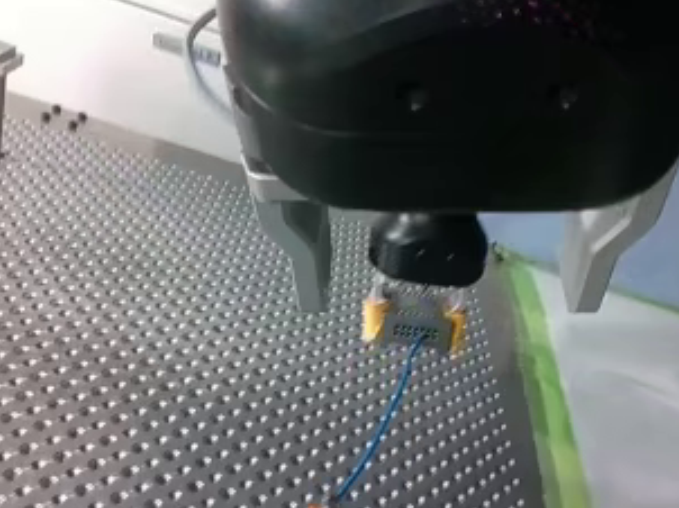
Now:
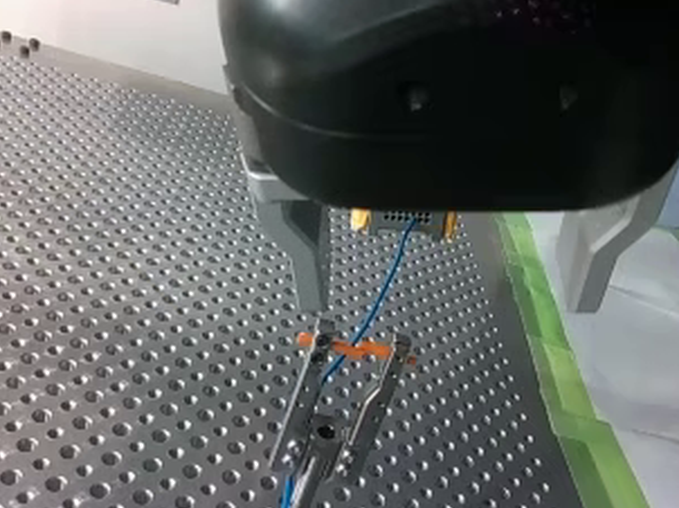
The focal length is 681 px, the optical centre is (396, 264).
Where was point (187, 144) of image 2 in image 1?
[220, 225]
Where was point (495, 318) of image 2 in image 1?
[504, 413]
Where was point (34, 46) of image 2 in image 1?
[82, 120]
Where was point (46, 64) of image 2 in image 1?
[92, 138]
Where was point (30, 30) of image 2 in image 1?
[78, 102]
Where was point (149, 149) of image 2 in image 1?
[184, 230]
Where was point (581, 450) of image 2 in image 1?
out of view
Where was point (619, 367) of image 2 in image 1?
[624, 468]
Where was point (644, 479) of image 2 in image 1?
out of view
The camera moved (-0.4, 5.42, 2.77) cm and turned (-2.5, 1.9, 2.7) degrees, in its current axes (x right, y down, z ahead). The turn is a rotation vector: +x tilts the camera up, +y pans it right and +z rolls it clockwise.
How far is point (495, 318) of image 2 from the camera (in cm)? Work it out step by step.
In image 1: (504, 413)
Lens distortion: small
Without the rotation = (504, 413) rotated by (2.5, -1.9, -2.7) degrees = (486, 377)
Shift in y = 377 - 318 = 59 px
Pixels from centre = 377 - 264 = 113 px
Depth = (focal length × move down - pixels from centre × move ahead) / shift = (681 × 5.42 - 113 × 2.77) / 59 = (3691.02 - 313.01) / 59 = 3378.01 / 59 = 57.3 cm
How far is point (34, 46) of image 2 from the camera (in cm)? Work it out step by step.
In image 1: (82, 120)
Lens distortion: small
Without the rotation = (82, 120) rotated by (2.5, -1.9, -2.7) degrees = (44, 102)
Shift in y = 102 - 46 = 56 px
Pixels from centre = 102 - 264 = -162 px
Depth = (focal length × move down - pixels from centre × move ahead) / shift = (681 × 5.42 - (-162) × 2.77) / 56 = (3691.02 - (-448.74)) / 56 = 4139.76 / 56 = 73.9 cm
